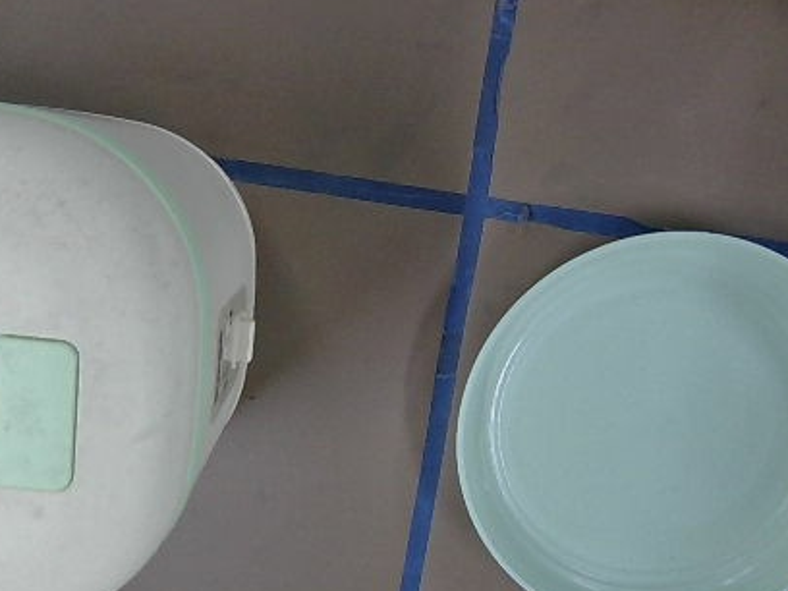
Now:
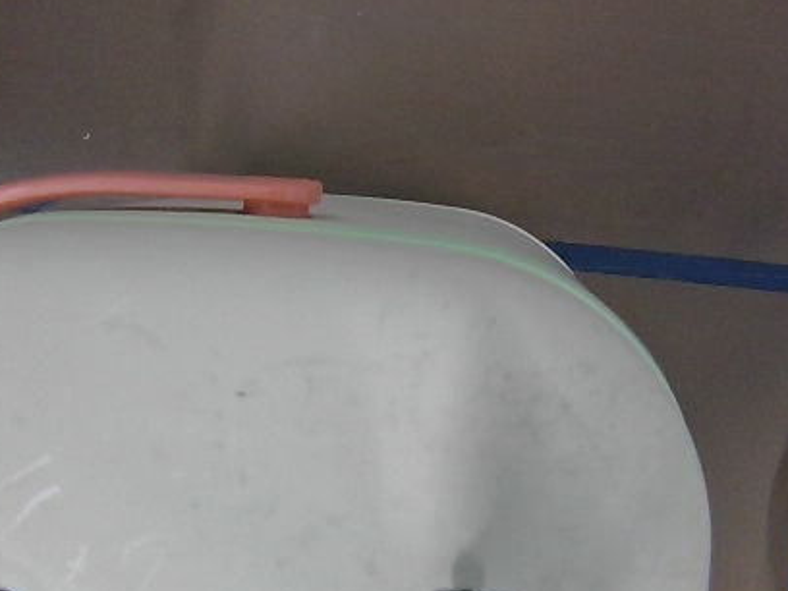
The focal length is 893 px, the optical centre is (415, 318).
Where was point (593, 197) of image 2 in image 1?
[265, 126]
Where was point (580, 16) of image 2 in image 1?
out of view
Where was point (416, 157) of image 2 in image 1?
[126, 86]
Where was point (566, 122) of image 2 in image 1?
[243, 65]
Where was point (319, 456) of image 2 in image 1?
out of view
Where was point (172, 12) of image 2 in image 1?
out of view
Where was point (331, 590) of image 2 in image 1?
out of view
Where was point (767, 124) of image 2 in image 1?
[396, 76]
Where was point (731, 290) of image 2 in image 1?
[371, 204]
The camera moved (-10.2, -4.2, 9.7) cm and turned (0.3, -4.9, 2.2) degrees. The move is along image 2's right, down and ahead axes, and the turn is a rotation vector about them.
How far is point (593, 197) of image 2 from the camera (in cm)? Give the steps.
In image 1: (265, 126)
Lens distortion: small
With the camera's turn undone = (265, 126) rotated by (-0.3, 4.9, -2.2) degrees = (336, 137)
Disparity in x = 336 - 593 = -257 px
Pixels from centre = 336 - 415 = -79 px
Depth = (focal length * move right - pixels from centre * move ahead) / disparity = (893 * (-10.2) - (-79) * 9.7) / (-257) = (-9108.6 - (-766.3)) / (-257) = -8342.3 / (-257) = 32.5 cm
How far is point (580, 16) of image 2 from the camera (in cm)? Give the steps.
In image 1: out of view, so can't triangulate
Depth by eye ~ 31.2 cm
